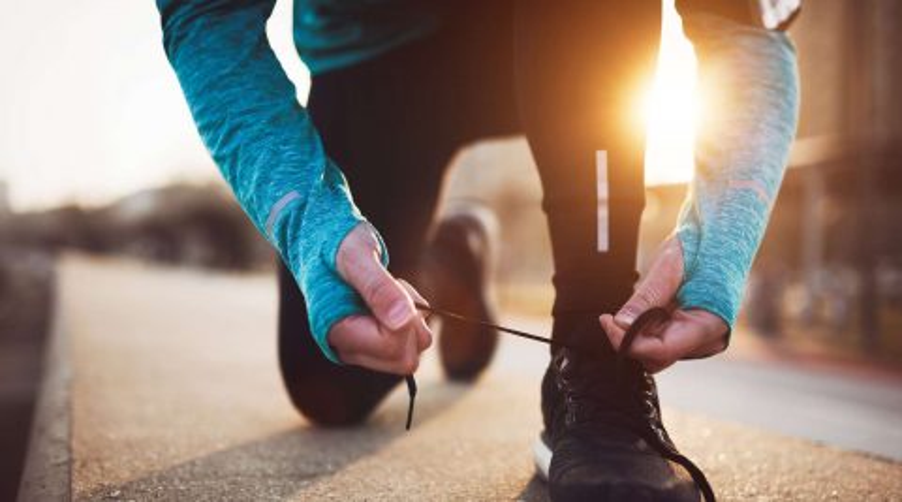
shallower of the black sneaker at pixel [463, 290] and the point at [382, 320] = the point at [382, 320]
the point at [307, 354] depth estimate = 1.053 m
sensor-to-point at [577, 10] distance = 0.751 m
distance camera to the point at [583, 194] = 0.745 m
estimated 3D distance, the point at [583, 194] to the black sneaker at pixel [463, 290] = 0.592 m
